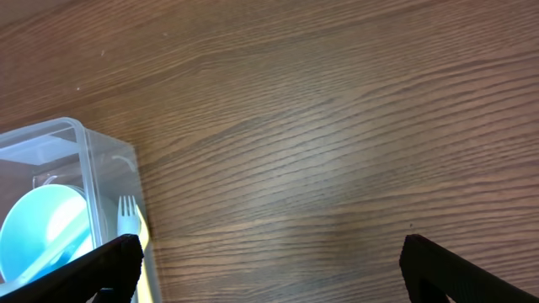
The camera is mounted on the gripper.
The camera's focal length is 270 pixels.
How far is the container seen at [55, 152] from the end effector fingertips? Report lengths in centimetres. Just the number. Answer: 34.8
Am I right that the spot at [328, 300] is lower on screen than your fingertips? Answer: yes
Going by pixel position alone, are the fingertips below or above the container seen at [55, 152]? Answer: below
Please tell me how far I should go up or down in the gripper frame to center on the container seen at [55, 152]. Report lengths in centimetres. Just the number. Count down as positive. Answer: 6.8
